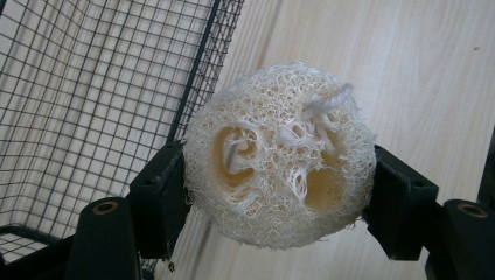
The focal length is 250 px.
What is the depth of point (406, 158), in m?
0.228
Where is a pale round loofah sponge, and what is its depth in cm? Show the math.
Location: (279, 149)
Edges: (192, 198), (361, 121)
Span in the image = √((361 - 192)² + (198 - 121)²) = 186 px
True span ≈ 6.0 cm
Depth = focal length × true span / span in the image = 250 × 6.0 / 186 = 8.1 cm
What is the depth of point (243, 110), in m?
0.078
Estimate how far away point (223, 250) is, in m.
0.228
